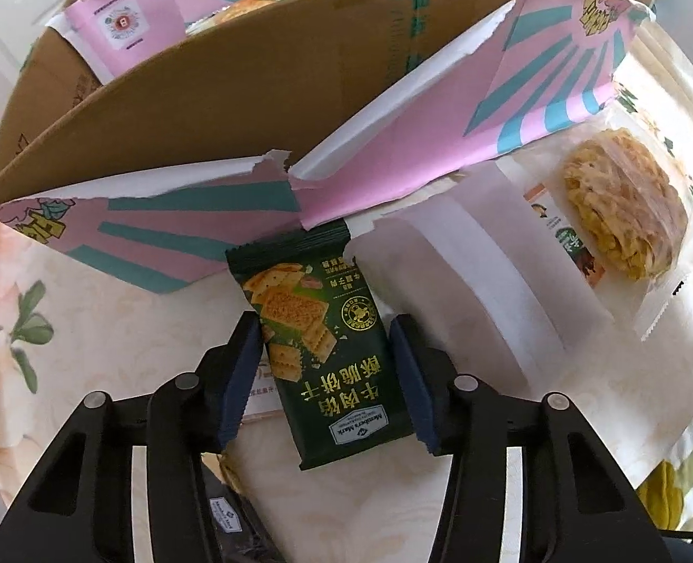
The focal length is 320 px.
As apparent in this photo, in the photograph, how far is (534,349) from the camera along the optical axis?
9.0 cm

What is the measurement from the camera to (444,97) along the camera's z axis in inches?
3.43

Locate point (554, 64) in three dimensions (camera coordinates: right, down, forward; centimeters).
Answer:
(9.0, -8.6, 9.2)

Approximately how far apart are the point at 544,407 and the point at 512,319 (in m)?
0.031

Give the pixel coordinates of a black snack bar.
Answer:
[244,539]

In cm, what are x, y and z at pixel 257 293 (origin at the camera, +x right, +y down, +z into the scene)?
(-3.4, 0.5, 12.0)

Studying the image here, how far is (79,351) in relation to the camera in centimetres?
13.4

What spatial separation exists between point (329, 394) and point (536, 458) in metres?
0.071

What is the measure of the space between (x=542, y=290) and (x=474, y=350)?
0.104 feet

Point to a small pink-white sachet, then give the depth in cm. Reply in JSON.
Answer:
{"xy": [265, 388], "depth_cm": 12.5}

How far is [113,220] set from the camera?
0.247ft

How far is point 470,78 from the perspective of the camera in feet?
0.269

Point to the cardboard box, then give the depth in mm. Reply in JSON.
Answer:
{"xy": [233, 128], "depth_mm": 66}

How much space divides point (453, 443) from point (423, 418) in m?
0.013

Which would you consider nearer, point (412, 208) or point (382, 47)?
point (382, 47)

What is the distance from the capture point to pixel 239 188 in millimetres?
90

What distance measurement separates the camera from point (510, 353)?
9.0cm

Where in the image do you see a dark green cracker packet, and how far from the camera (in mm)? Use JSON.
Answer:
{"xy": [323, 349], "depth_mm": 114}

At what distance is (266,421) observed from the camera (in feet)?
0.403

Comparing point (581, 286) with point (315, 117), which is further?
point (581, 286)

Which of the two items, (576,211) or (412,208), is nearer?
(412,208)
